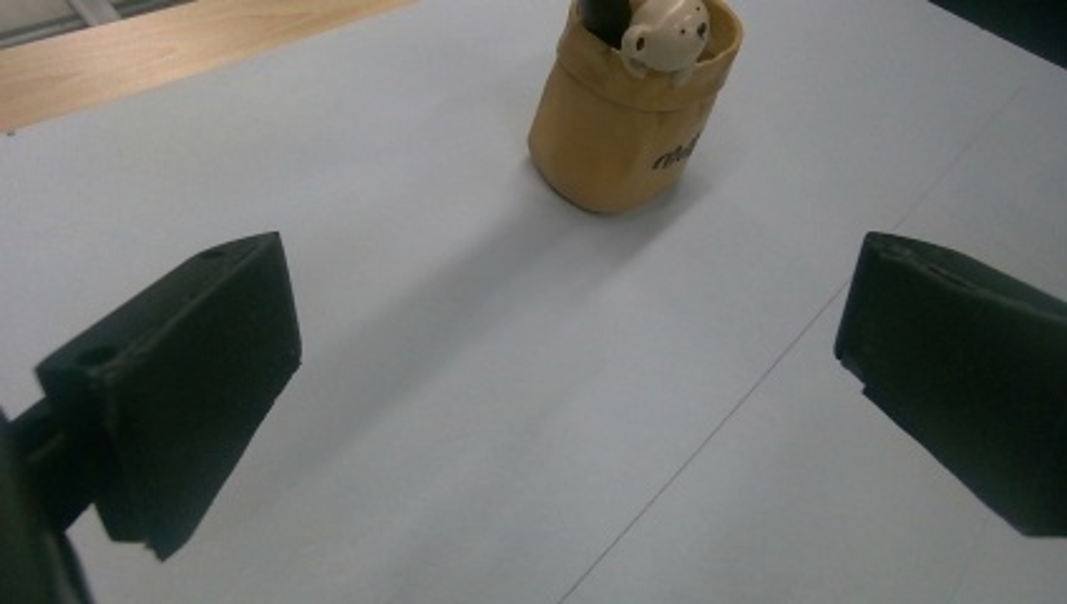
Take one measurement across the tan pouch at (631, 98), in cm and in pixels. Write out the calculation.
Real size ≈ 7.0 cm
Opposite edges: (551, 70), (703, 123)
Apparent size = √((703 - 551)² + (123 - 70)²) = 161 px
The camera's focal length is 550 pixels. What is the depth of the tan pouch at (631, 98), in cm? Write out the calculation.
Depth = focal length × real size / apparent size = 550 × 7.0 / 161 = 23.9 cm
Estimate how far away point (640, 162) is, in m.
0.23
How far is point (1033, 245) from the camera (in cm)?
29.9
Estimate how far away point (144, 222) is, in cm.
22.6
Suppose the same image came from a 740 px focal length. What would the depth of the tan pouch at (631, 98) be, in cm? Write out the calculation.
Depth = focal length × real size / apparent size = 740 × 7.0 / 161 = 32.2 cm
